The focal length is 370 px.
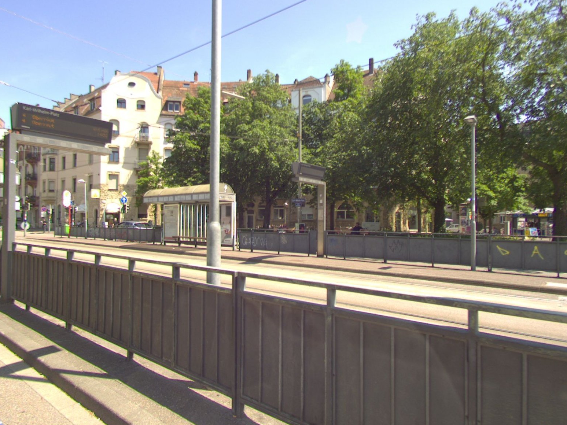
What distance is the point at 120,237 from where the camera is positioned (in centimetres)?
2183

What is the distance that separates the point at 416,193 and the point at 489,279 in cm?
1577

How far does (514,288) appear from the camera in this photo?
823 centimetres

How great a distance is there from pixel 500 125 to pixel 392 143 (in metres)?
6.80

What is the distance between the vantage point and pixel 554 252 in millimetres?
9517

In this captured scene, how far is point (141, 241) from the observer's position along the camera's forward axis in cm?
2041

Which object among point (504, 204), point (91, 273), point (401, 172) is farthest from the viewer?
point (504, 204)

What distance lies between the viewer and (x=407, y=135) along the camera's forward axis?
20378 millimetres

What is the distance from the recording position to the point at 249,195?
115 feet

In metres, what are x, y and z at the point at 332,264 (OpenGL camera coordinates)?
(1.48, -1.56, -11.38)

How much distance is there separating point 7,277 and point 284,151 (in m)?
21.2

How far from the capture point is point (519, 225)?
38350 millimetres

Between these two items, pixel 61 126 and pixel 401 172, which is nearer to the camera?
pixel 61 126

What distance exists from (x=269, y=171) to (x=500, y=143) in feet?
45.3

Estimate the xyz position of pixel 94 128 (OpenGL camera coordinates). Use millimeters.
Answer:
(-3581, 1554, -6661)

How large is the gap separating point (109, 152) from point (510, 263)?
10004mm

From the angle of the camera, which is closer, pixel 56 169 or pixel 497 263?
pixel 497 263

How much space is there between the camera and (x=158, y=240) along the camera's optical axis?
1933 centimetres

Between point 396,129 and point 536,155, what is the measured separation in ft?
23.7

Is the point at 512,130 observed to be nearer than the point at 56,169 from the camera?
Yes

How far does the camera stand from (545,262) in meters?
9.57

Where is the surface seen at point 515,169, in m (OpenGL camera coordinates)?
(11.11, 2.02, -18.57)

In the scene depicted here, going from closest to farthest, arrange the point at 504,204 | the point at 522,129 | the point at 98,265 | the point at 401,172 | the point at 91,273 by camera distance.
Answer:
the point at 91,273 < the point at 98,265 < the point at 522,129 < the point at 401,172 < the point at 504,204
